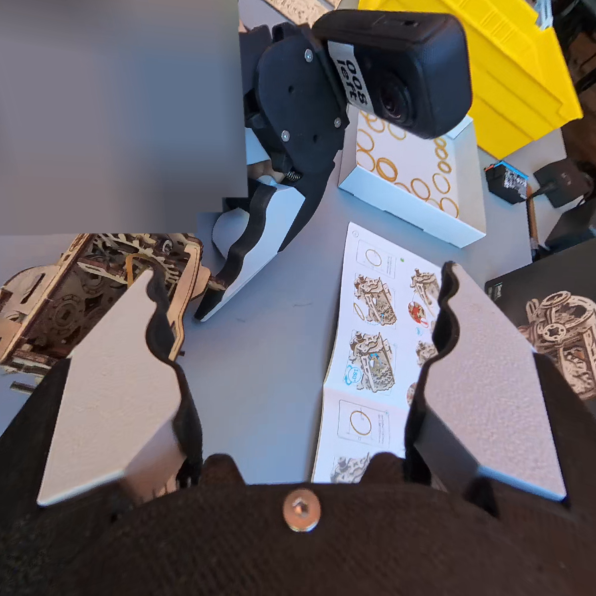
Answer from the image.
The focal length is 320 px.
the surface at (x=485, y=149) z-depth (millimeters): 460
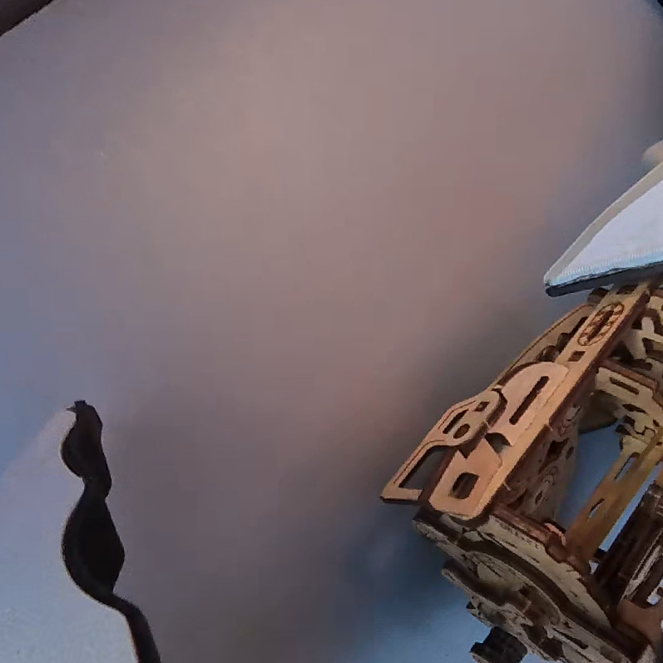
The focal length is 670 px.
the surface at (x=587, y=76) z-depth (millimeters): 236
